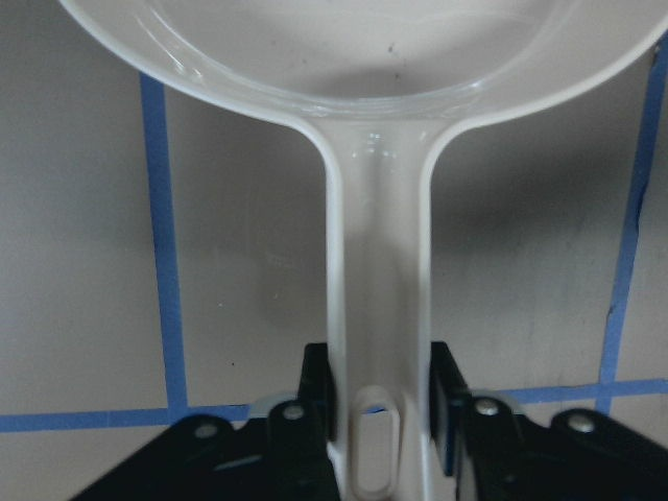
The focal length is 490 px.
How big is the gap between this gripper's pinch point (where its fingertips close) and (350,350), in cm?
1.4

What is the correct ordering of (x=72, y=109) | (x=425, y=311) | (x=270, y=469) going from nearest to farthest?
(x=270, y=469) < (x=425, y=311) < (x=72, y=109)

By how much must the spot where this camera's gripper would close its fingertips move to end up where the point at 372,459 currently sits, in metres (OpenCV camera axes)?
(-0.001, 0.034, 0.009)

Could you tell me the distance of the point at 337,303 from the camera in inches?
5.97

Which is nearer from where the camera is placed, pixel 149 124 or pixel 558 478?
pixel 558 478

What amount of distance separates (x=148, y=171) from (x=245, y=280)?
6.7 centimetres

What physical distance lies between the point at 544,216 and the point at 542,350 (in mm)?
75

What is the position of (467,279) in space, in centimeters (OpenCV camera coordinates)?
(6.4, 1.5, 25.3)

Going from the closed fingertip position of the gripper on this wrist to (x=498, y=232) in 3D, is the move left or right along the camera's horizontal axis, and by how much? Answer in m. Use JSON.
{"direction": "right", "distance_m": 0.068}

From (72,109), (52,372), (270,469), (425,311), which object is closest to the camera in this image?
(270,469)

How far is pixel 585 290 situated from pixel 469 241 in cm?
7.3

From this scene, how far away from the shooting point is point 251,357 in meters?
0.249

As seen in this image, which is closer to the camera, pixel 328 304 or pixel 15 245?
pixel 328 304

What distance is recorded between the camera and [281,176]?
22.9 centimetres

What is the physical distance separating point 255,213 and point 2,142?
112 millimetres

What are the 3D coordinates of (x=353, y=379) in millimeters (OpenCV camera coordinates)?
(3, 40, 152)

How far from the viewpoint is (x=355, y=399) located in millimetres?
151

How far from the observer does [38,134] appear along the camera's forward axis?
0.693ft

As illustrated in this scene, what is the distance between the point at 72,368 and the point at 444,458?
196 millimetres

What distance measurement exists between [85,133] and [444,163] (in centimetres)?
16.4

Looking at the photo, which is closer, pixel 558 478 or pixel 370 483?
pixel 558 478

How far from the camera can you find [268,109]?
6.03 inches

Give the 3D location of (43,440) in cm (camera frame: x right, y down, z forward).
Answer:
(-15.2, 9.7, 24.7)

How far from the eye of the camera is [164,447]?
0.322ft

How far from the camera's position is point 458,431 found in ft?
0.364

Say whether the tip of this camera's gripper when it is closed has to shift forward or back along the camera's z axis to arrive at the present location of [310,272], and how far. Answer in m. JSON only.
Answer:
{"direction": "forward", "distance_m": 0.083}

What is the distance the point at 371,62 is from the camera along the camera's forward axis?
201mm
